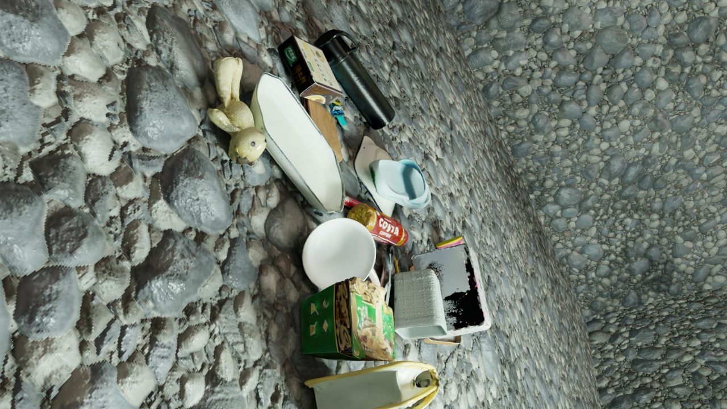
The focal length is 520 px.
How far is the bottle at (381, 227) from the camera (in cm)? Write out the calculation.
Edges: (349, 210), (407, 242)
True size across the line of sight ≈ 13.3 cm
Apparent size = √((407 - 349)² + (242 - 210)²) = 66 px
Depth = focal length × true size / apparent size = 520 × 13.3 / 66 = 104.8 cm
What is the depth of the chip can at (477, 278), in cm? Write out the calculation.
Edges: (437, 243), (487, 311)
True size across the line of sight ≈ 22.1 cm
Apparent size = √((487 - 437)² + (311 - 243)²) = 84 px
Depth = focal length × true size / apparent size = 520 × 22.1 / 84 = 136.8 cm
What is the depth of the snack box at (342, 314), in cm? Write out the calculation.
Edges: (300, 319), (393, 319)
True size across the line of sight ≈ 13.6 cm
Apparent size = 393 - 300 = 93 px
Depth = focal length × true size / apparent size = 520 × 13.6 / 93 = 76.0 cm
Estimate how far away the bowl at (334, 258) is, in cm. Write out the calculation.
Edges: (301, 254), (376, 254)
True size across the line of sight ≈ 11.9 cm
Apparent size = 376 - 301 = 75 px
Depth = focal length × true size / apparent size = 520 × 11.9 / 75 = 82.5 cm
